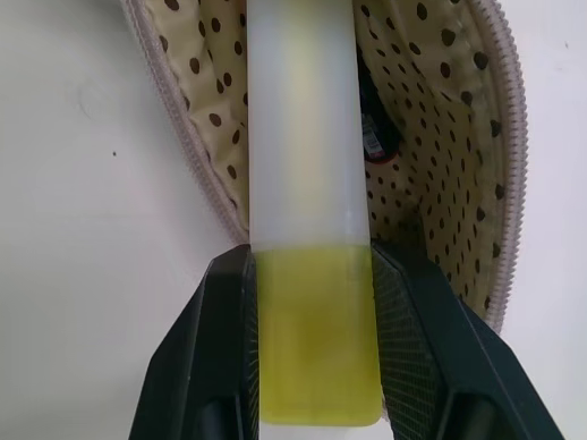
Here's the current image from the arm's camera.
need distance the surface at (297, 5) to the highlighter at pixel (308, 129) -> 2.9 centimetres.
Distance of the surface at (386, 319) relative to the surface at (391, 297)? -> 0.5 centimetres.
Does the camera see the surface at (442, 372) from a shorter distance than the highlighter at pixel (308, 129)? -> Yes.
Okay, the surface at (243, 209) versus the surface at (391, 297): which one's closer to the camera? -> The surface at (391, 297).
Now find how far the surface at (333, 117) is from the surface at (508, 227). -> 4.4 centimetres.
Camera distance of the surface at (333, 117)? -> 9.8 centimetres.
